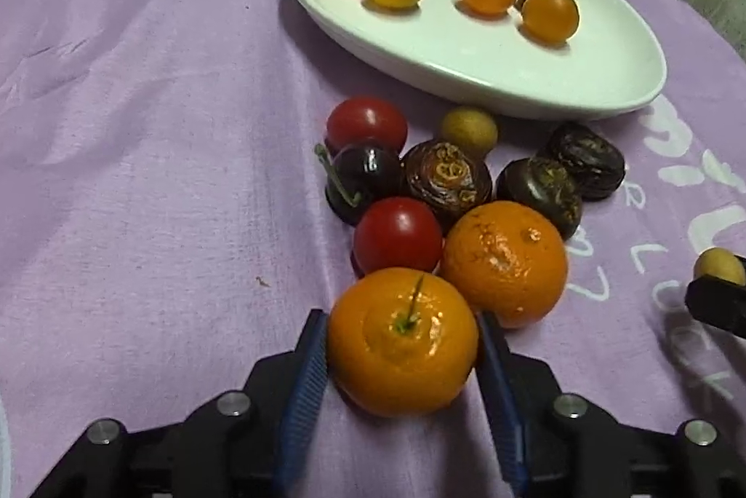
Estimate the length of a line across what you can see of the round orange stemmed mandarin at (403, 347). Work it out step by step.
Physical size ≈ 4.0 cm
Opposite edges: (403, 267), (403, 415)
Size in pixels = 415 − 267 = 148 px
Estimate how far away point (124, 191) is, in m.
0.155
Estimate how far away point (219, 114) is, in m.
0.191
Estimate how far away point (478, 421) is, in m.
0.133
